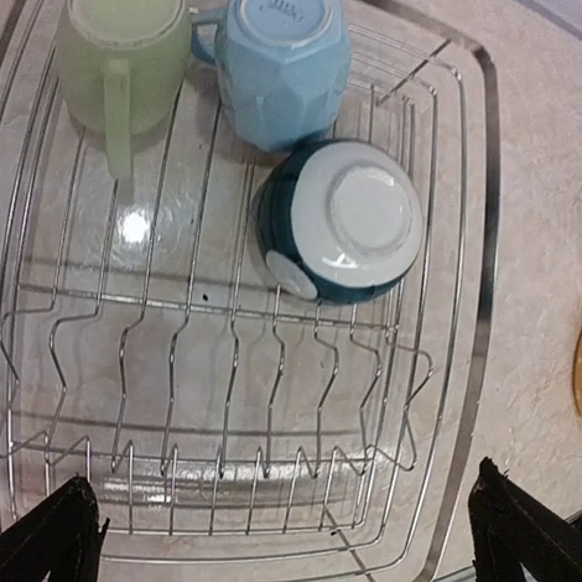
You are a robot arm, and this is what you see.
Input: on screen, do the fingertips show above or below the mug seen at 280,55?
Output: below
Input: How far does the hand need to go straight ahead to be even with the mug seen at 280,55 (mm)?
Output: 154
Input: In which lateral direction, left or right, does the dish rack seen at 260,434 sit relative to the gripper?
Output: left
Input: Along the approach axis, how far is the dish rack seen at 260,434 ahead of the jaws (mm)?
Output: 181
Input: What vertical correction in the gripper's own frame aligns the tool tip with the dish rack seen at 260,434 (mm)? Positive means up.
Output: -160
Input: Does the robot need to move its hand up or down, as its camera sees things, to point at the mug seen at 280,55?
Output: up
